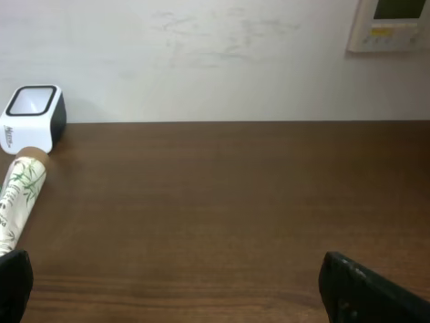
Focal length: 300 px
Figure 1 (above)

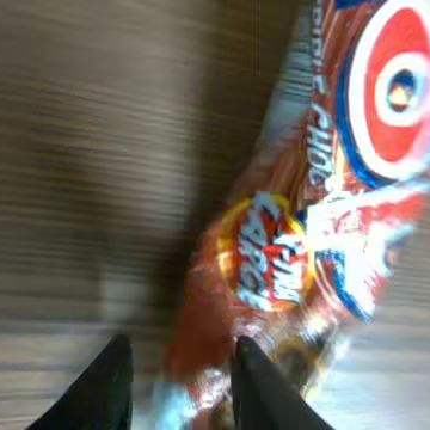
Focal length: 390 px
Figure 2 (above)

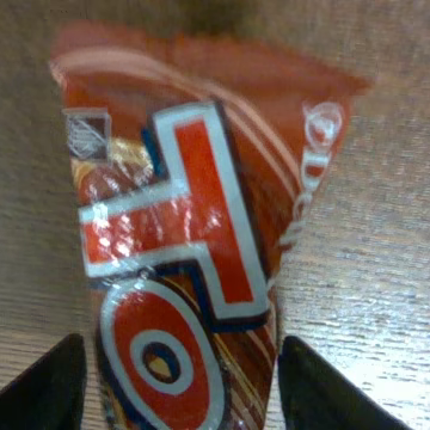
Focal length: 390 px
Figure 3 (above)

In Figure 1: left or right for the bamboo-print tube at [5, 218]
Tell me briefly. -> Pretty sure it's left.
